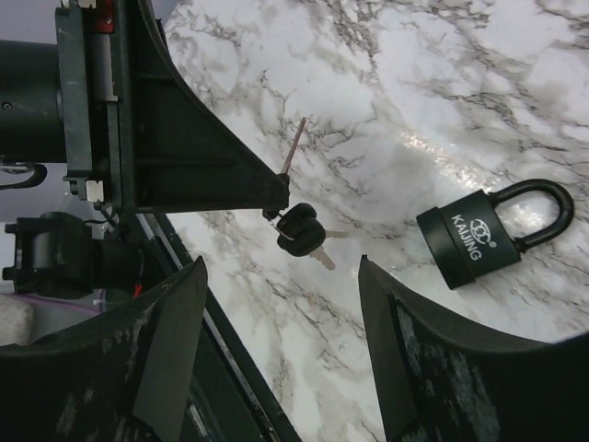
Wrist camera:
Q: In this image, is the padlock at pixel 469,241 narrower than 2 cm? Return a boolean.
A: false
